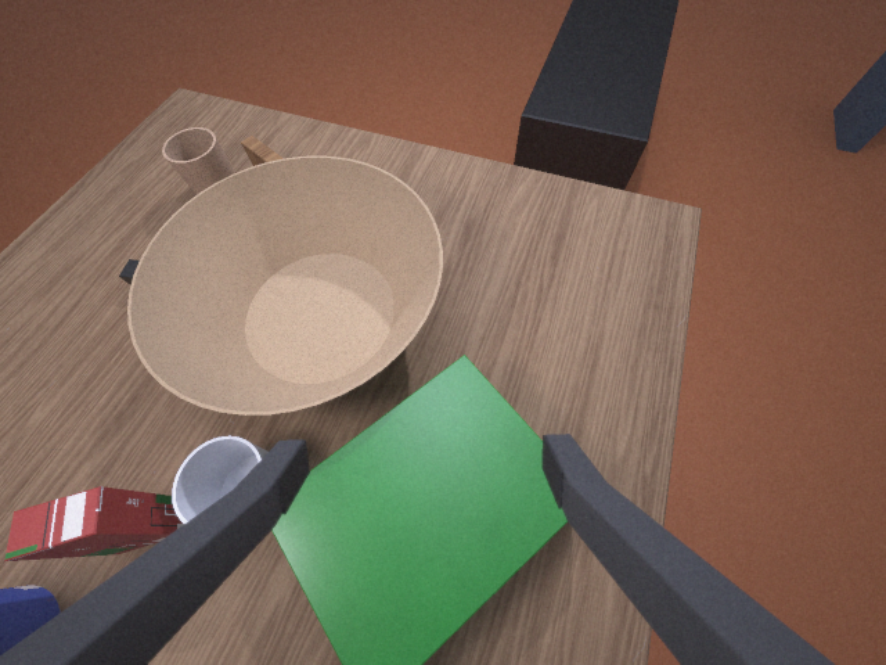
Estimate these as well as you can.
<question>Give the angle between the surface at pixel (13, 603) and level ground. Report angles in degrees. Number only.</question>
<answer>90</answer>
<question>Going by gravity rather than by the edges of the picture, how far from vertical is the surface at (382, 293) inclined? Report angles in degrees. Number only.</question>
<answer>89</answer>
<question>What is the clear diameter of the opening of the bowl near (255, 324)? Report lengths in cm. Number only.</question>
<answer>23</answer>
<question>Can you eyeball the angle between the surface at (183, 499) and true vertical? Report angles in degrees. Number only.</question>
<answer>2</answer>
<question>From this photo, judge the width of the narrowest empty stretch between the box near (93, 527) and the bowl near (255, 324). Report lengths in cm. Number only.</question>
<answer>6</answer>
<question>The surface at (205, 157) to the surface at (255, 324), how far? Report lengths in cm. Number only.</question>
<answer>18</answer>
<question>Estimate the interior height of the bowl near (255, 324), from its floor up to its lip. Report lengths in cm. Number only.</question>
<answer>8</answer>
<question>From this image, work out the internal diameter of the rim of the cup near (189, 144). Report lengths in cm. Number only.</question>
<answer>5</answer>
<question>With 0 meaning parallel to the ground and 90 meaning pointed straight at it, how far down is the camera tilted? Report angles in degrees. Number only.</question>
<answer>63</answer>
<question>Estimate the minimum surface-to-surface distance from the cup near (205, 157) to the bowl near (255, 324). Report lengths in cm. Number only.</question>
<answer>8</answer>
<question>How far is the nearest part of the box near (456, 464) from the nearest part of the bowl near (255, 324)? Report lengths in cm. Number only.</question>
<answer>3</answer>
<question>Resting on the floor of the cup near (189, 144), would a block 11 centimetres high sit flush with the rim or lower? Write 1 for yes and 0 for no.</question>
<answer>0</answer>
